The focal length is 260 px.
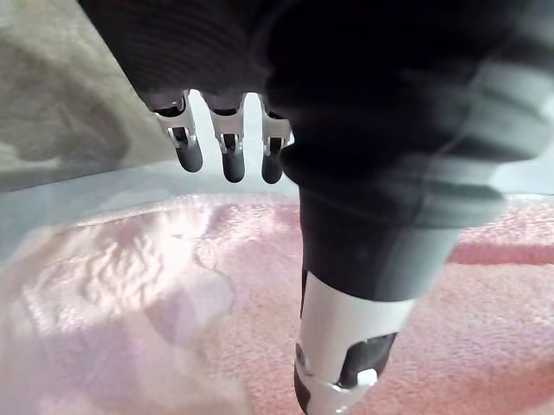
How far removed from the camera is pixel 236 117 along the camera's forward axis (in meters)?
0.14

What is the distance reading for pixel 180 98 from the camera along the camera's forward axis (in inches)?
4.79

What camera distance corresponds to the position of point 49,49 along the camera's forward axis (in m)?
0.12

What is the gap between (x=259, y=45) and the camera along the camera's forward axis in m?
0.06

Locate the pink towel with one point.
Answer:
(520, 285)

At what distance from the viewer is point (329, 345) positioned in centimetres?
7.2

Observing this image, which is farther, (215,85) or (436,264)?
(215,85)

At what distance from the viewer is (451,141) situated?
0.05m

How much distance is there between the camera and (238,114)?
0.14 m

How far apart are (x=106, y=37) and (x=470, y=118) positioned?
0.317ft

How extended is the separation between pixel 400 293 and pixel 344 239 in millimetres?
18

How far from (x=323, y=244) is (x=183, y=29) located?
0.215 ft

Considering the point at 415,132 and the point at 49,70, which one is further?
the point at 49,70

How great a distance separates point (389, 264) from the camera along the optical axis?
0.06m

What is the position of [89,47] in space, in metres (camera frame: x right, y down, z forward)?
(-0.097, -0.084, 0.129)

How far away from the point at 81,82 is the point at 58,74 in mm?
10

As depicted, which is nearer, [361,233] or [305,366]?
[361,233]

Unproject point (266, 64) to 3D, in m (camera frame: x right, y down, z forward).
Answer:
(-0.004, -0.035, 0.061)
